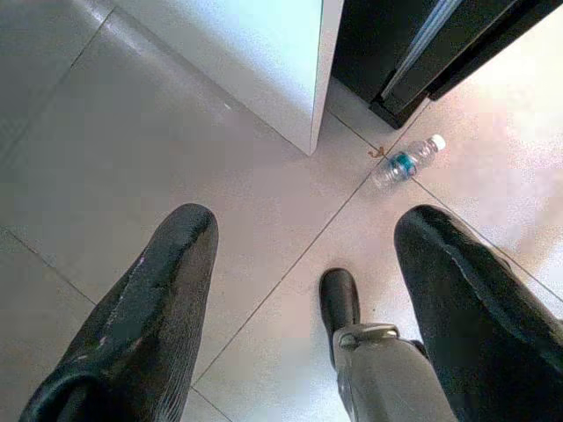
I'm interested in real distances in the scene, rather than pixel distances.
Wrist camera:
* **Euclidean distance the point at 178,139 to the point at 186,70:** 0.130 meters
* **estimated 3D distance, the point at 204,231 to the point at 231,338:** 0.627 meters
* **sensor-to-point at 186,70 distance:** 0.681 meters
